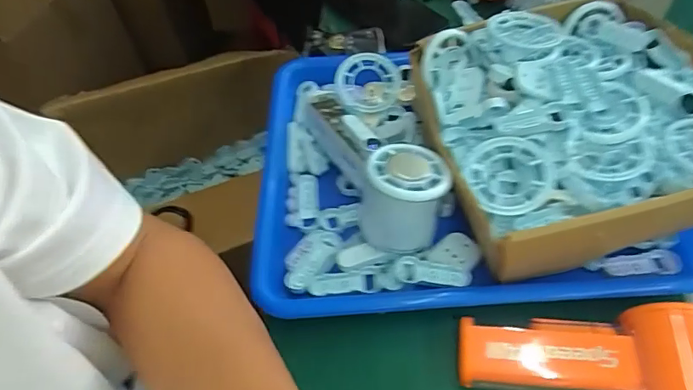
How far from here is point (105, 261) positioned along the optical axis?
253mm

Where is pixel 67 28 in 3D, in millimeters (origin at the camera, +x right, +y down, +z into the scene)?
(-699, -422, 1267)

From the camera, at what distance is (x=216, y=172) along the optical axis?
95.2 cm

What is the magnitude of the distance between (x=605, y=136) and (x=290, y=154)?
9.64 inches

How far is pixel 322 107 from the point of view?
1.346ft

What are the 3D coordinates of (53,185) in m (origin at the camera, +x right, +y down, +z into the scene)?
(-0.136, -0.005, 0.239)

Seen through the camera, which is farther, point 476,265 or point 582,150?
point 476,265

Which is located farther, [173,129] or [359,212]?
[173,129]

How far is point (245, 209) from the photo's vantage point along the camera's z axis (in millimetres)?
727

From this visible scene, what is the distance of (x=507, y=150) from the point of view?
31.6 cm

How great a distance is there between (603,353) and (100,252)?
0.911 ft

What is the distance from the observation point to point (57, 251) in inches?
9.07

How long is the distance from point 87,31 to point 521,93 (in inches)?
50.12

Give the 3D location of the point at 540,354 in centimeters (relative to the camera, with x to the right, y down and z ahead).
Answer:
(11.6, 9.6, 28.7)

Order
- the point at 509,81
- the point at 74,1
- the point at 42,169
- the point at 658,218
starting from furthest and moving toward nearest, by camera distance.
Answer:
the point at 74,1
the point at 509,81
the point at 658,218
the point at 42,169

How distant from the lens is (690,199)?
0.266 meters

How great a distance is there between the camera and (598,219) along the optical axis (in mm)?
273

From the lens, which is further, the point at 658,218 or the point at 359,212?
the point at 359,212

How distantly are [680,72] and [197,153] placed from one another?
77.0 centimetres

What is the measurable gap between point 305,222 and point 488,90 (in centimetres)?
17.6

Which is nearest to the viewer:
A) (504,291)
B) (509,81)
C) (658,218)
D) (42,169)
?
(42,169)

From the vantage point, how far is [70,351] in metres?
0.240

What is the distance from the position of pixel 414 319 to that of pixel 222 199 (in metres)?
0.467
